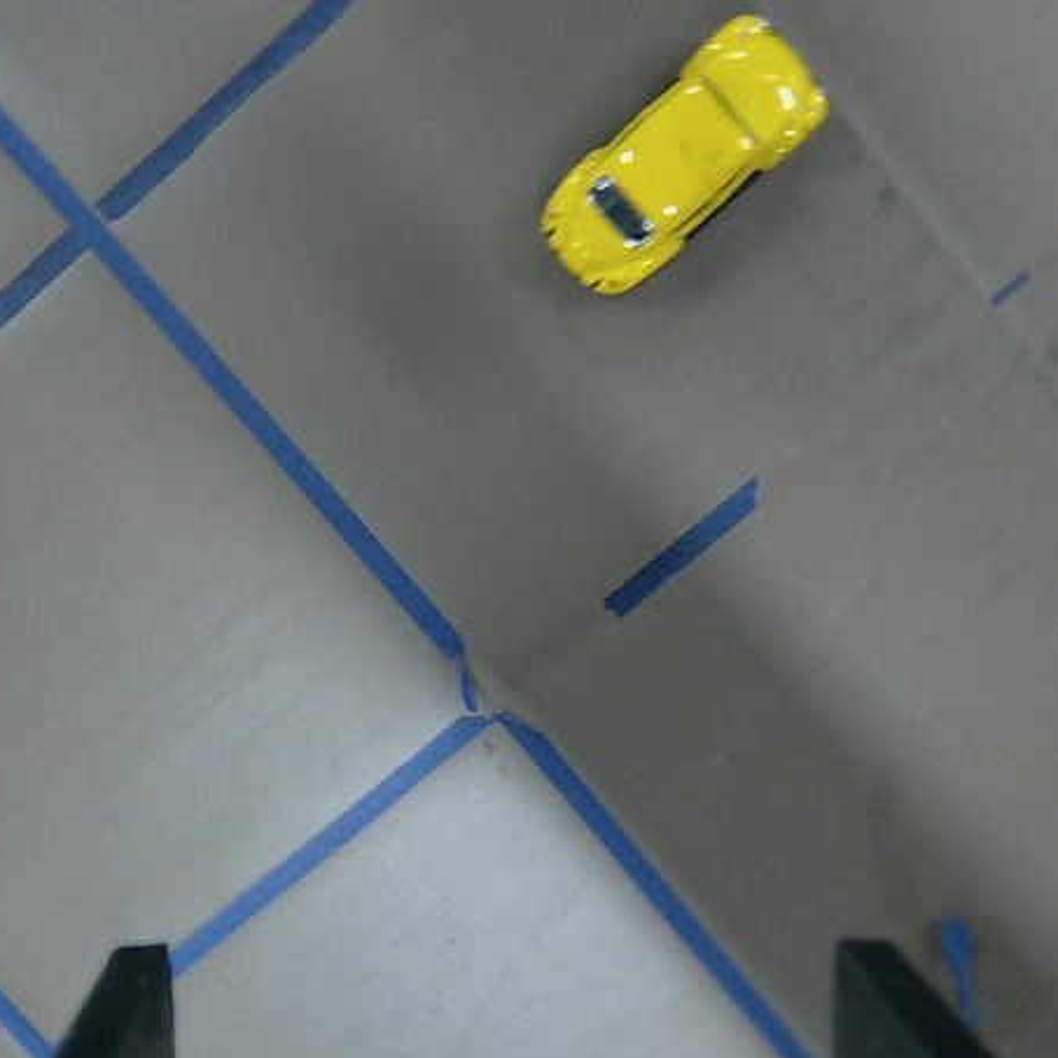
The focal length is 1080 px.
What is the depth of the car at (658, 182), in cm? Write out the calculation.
Actual size: about 10.6 cm
Edge pixels: (566, 270), (795, 53)
Apparent size = sqrt((795 - 566)^2 + (270 - 53)^2) = 315 px
Distance = focal length * actual size / apparent size = 1080 * 10.6 / 315 = 36.3 cm
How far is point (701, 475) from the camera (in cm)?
41.8
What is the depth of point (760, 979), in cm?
44.3
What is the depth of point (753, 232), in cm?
40.8
